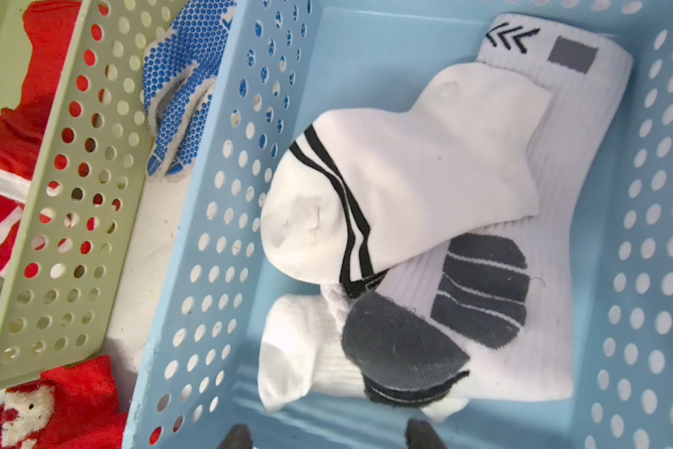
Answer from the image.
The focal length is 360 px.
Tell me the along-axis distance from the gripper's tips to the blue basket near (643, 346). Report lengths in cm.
Roughly 5.6 cm.
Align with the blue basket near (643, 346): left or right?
I'd say right.
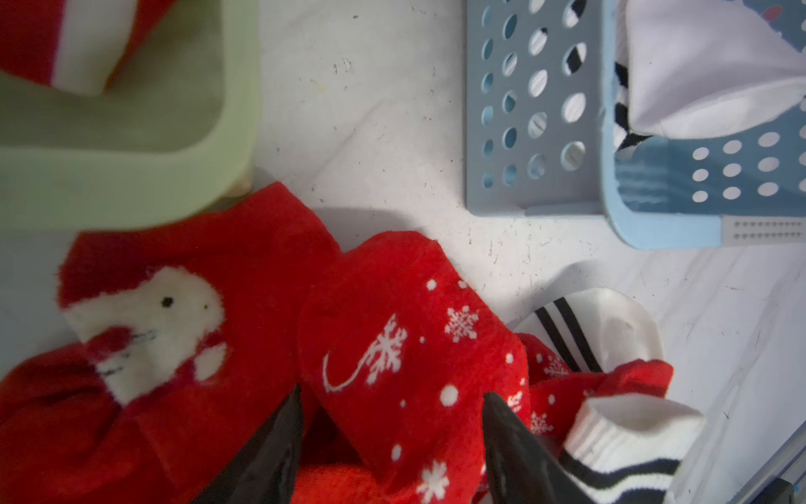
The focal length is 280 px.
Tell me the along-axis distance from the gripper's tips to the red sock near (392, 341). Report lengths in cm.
Roughly 1.6 cm.
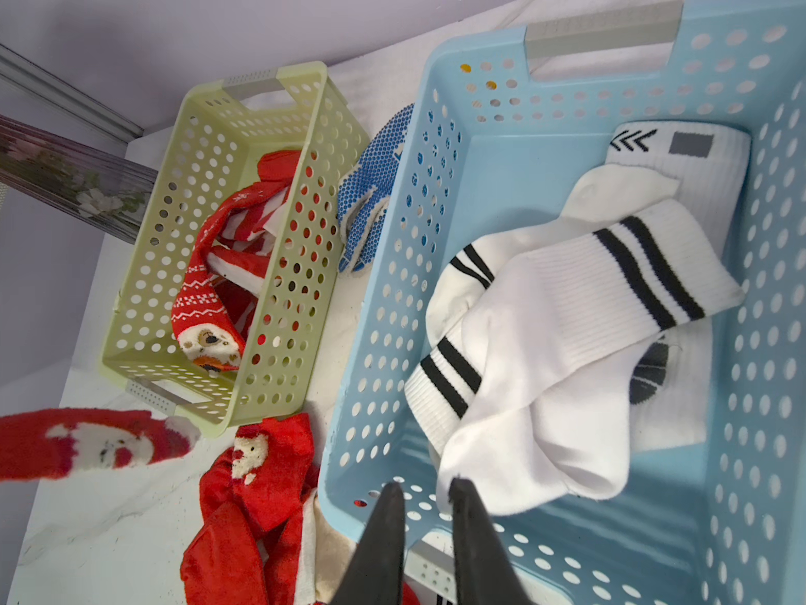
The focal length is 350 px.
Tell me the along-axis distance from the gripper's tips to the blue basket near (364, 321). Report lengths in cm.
Roughly 12.5 cm.
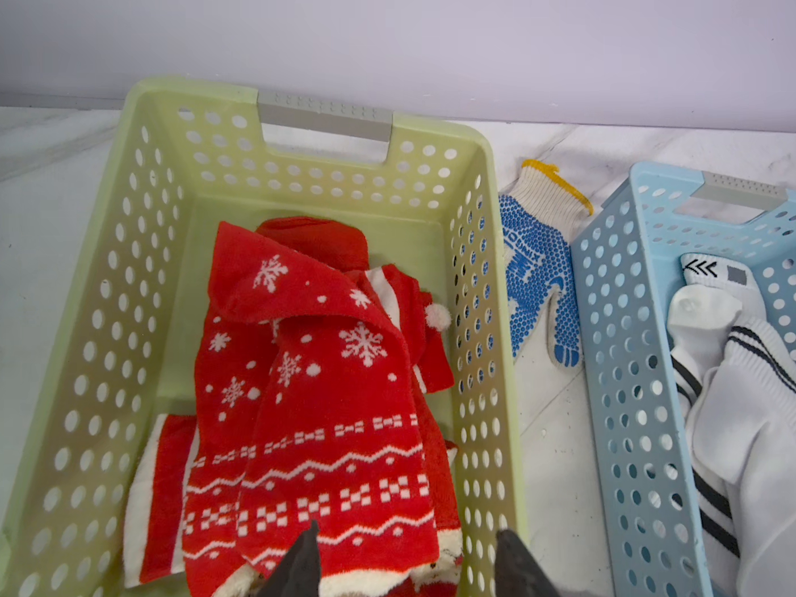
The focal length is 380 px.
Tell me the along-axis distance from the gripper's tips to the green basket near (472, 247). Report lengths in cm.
Roughly 18.8 cm.
